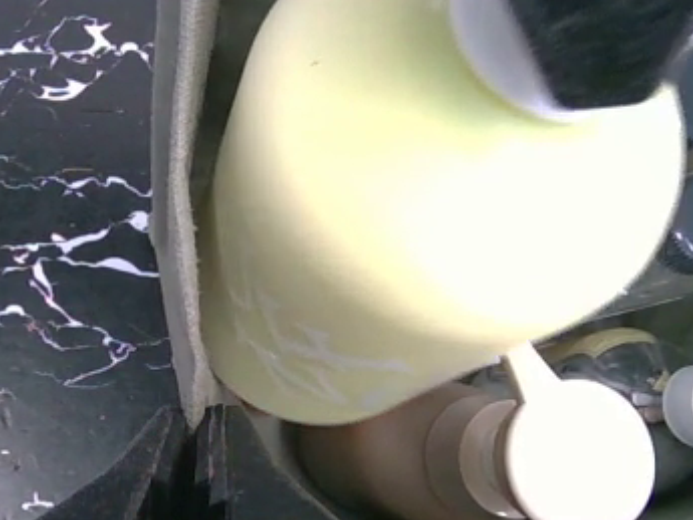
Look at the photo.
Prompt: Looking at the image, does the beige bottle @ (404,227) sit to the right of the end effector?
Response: yep

